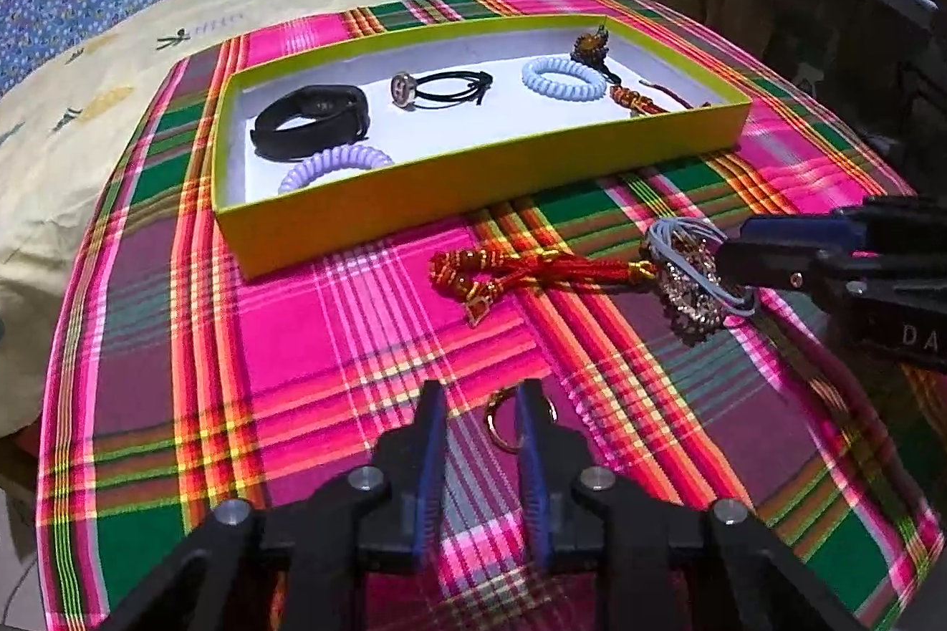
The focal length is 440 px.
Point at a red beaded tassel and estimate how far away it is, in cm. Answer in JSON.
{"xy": [454, 270], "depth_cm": 15.5}
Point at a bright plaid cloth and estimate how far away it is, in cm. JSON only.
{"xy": [195, 387], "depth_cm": 12.5}
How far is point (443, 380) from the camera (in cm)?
13.3
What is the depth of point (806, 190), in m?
0.21
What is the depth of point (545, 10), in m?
0.40
